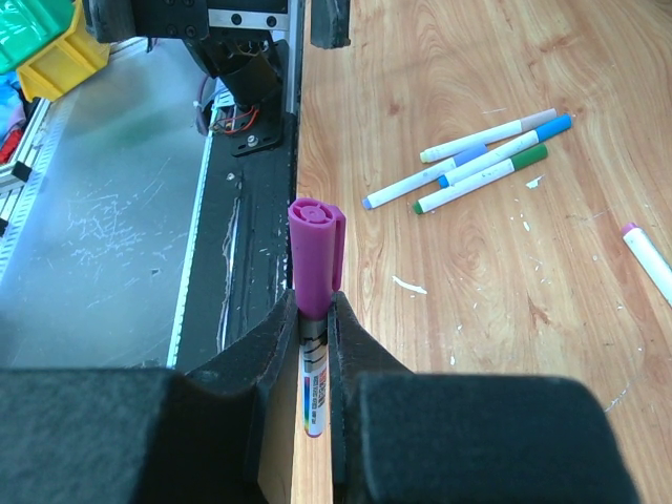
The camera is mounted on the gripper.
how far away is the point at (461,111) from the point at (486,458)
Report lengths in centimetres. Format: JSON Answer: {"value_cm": 42.7}
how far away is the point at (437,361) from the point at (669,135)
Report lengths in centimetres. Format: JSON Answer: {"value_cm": 25.7}
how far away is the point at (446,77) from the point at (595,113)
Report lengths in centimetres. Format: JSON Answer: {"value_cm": 15.3}
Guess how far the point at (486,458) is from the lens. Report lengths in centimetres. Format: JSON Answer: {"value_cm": 3.0}
